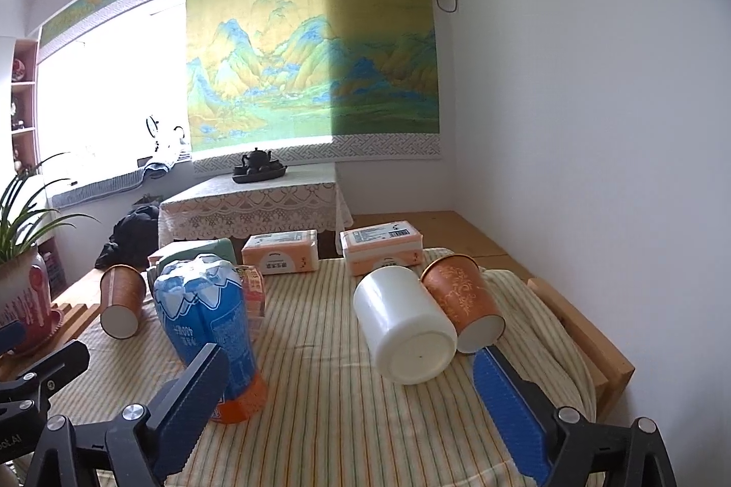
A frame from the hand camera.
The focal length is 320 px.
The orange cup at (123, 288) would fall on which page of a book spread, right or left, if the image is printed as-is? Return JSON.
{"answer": "left"}
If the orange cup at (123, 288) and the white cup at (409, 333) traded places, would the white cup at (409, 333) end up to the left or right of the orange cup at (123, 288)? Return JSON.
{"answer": "left"}
